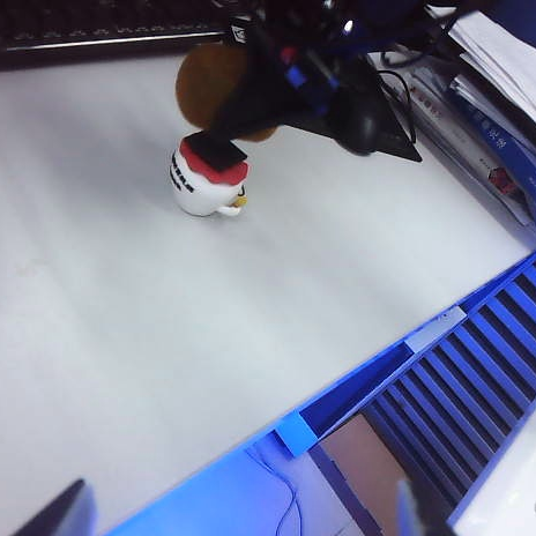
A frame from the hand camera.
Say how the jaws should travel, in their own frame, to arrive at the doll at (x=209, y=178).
left: 5.2 cm, down: 3.6 cm, forward: 28.8 cm

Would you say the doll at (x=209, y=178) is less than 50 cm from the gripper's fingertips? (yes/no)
yes

